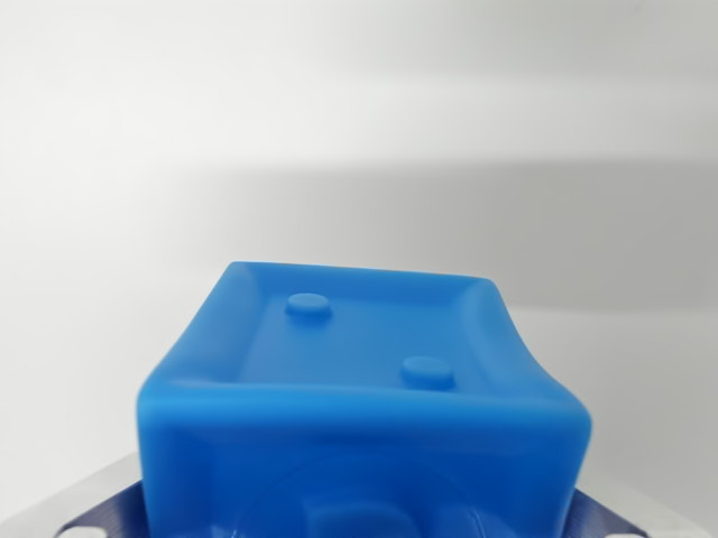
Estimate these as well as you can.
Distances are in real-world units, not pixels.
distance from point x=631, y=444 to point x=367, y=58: 19.4 cm
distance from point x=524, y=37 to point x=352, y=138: 6.9 cm
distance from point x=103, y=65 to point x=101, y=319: 9.8 cm
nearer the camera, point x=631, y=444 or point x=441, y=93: point x=441, y=93
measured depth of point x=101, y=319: 23.2 cm
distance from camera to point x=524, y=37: 20.0 cm
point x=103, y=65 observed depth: 20.4 cm
